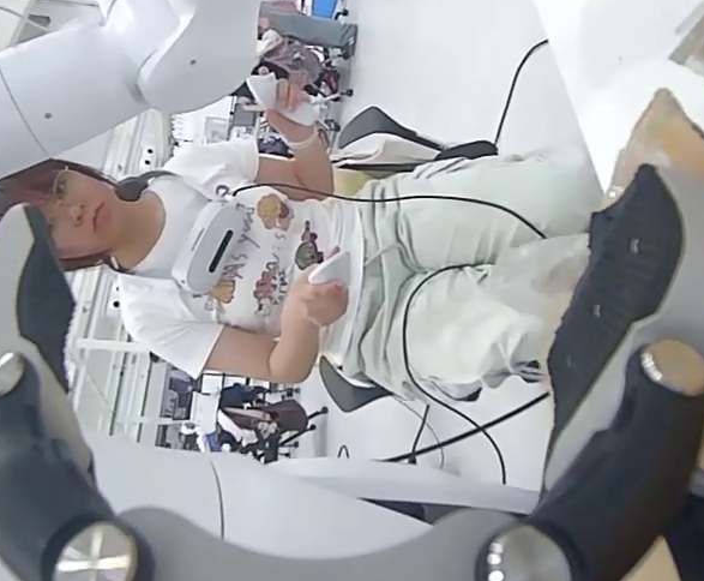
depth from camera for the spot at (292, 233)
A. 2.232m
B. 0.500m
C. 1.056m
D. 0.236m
C
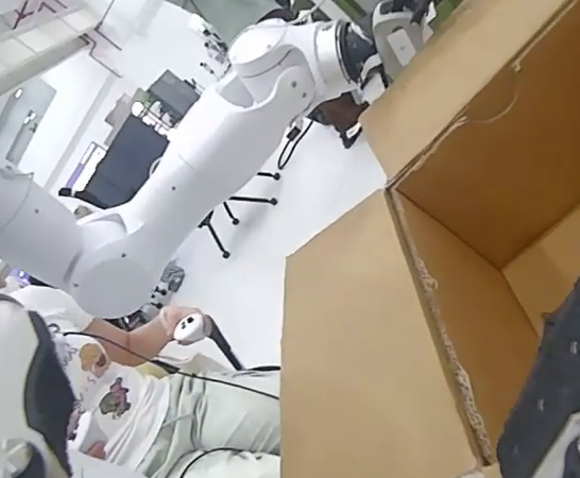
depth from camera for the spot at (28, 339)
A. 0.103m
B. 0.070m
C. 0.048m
A
